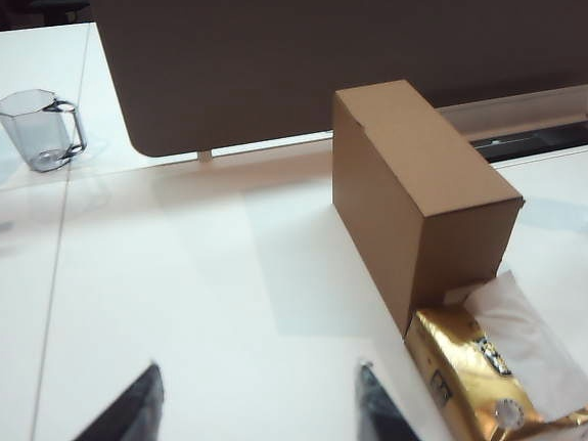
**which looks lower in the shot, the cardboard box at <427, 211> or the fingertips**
The fingertips.

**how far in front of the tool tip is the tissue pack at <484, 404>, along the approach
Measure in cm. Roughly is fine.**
~18cm.

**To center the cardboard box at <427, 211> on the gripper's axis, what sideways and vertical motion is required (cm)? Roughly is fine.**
Right: 11cm, then down: 11cm.

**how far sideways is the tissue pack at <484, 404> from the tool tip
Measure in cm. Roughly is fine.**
Right: 15cm.

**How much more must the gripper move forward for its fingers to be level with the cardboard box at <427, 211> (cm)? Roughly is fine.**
~26cm.

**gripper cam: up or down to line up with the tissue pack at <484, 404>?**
Down.

